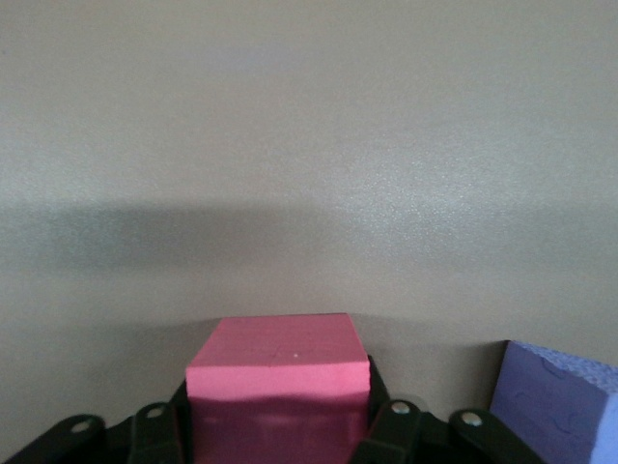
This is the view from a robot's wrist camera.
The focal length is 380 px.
[request] distance from camera to the red block at x=279, y=384? (in millimetres)
[reply] 119
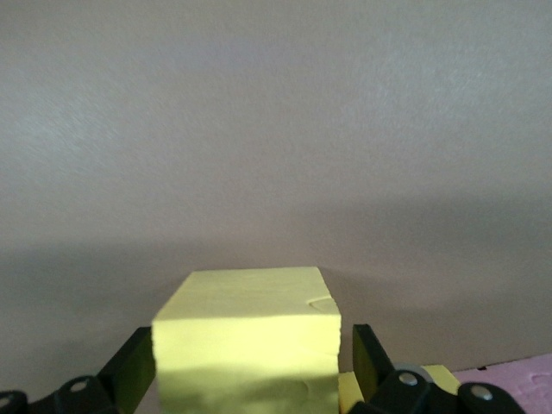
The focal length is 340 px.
[request] distance from camera to the yellow foam cube at x=247, y=341? (in millimetres)
[reply] 111
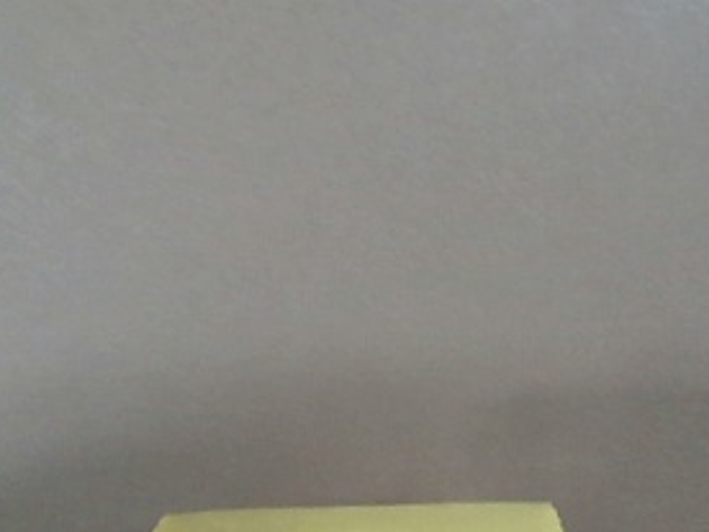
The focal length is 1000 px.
[request] distance from camera to the spot at pixel x=170, y=237? (in millimetres)
[reply] 247
